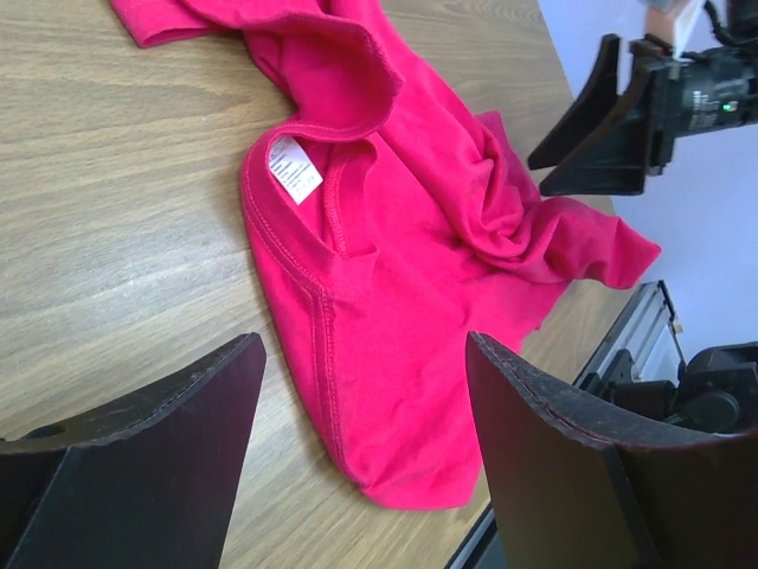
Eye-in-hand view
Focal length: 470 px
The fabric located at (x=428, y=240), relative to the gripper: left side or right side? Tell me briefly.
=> Hmm, right.
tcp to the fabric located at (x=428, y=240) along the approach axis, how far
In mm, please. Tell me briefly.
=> The fabric located at (x=428, y=240): 162 millimetres.
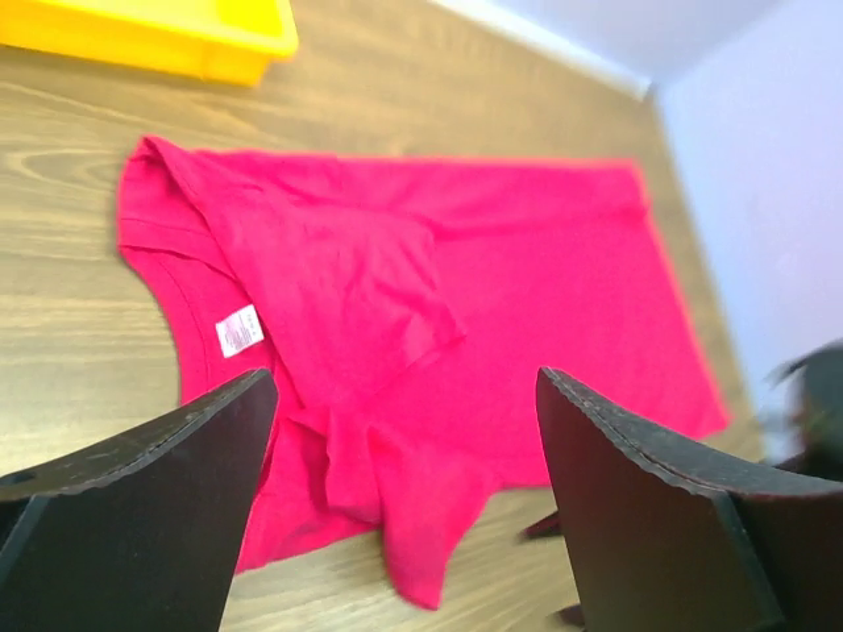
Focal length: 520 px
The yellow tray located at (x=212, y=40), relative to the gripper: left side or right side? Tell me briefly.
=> Hmm, left.
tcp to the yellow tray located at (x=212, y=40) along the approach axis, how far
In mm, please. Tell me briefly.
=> The yellow tray located at (x=212, y=40): 297 millimetres.
